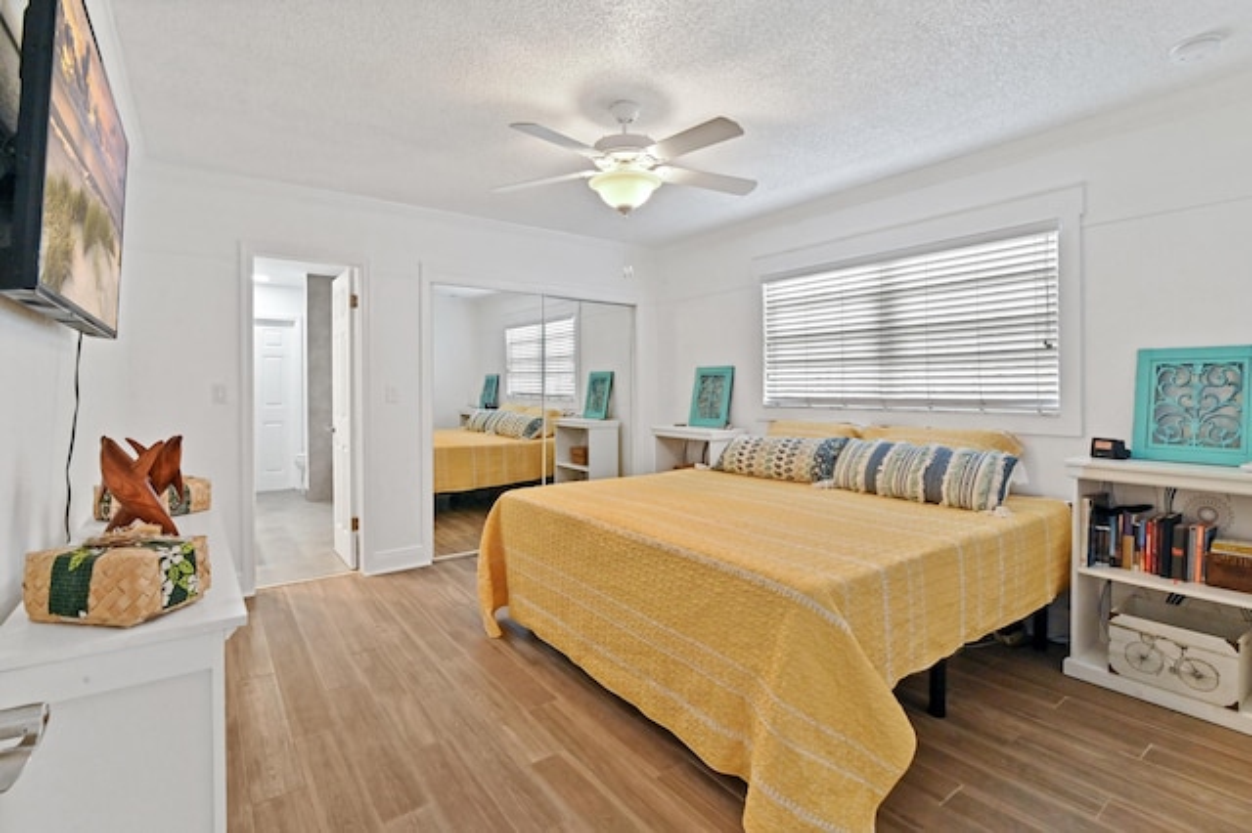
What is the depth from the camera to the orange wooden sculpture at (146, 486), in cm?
144.9
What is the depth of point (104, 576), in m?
1.07
